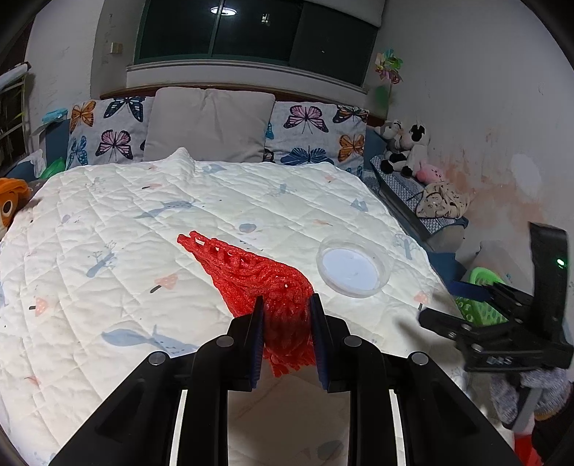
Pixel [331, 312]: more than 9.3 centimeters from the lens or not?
yep

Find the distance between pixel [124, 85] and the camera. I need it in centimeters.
Roughly 115.0 centimeters from the viewpoint.

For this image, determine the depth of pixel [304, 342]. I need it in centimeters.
Approximately 10.6 centimeters.

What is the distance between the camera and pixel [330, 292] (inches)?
Close to 9.3 inches.

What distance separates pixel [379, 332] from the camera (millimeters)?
It's 204 millimeters away.

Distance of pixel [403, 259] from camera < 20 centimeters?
nope

